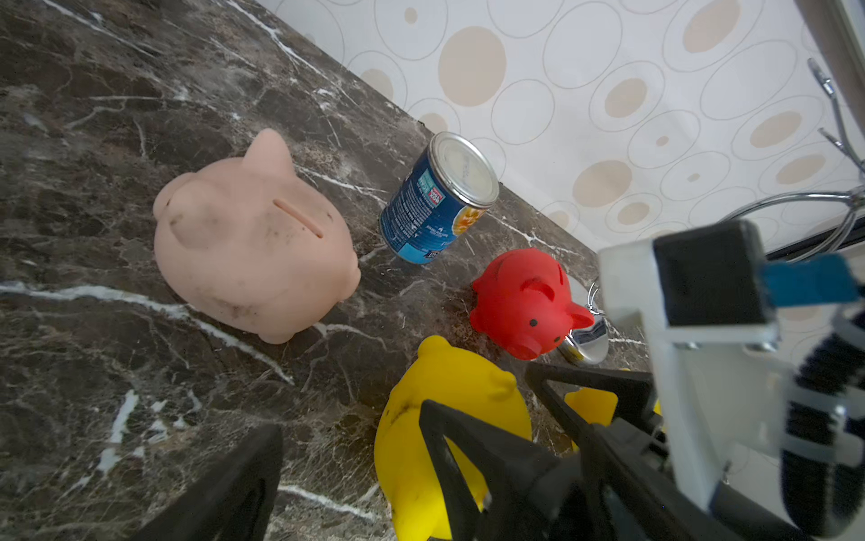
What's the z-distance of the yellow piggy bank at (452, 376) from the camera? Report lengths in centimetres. Roughly 20.1 cm.
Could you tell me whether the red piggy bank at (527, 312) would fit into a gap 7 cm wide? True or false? False
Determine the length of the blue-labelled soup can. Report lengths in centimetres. 13.5 cm, roughly.
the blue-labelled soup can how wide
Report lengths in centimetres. Maybe 7.8 cm.
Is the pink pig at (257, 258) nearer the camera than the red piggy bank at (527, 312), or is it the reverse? The pink pig is closer to the camera.
